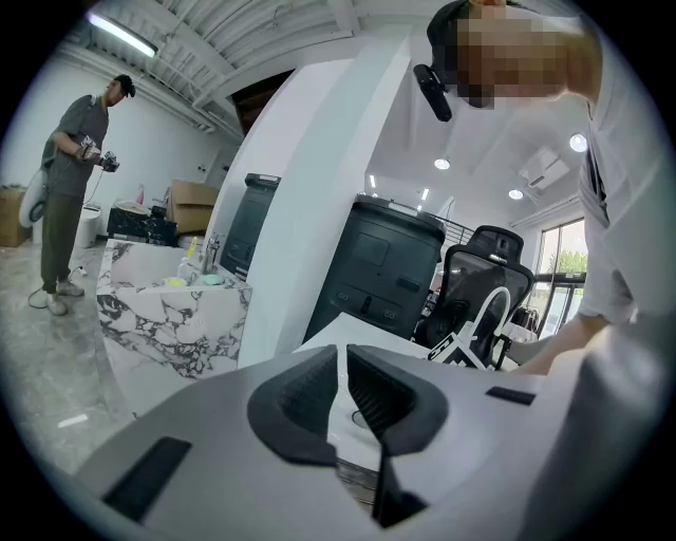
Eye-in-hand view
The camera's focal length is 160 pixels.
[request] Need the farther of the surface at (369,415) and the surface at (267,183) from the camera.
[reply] surface at (267,183)
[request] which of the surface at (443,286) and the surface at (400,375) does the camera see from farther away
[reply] surface at (443,286)
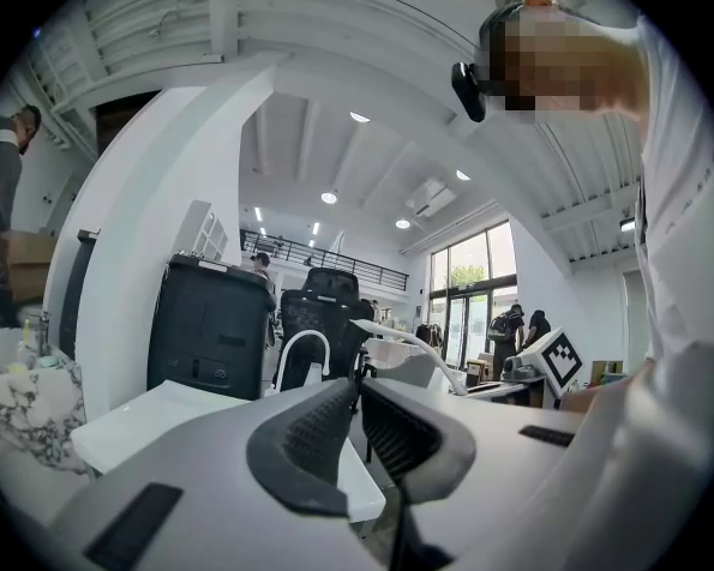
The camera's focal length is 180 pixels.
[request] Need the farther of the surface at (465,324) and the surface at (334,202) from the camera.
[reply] surface at (334,202)
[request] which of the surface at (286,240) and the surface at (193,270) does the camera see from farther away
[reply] surface at (286,240)
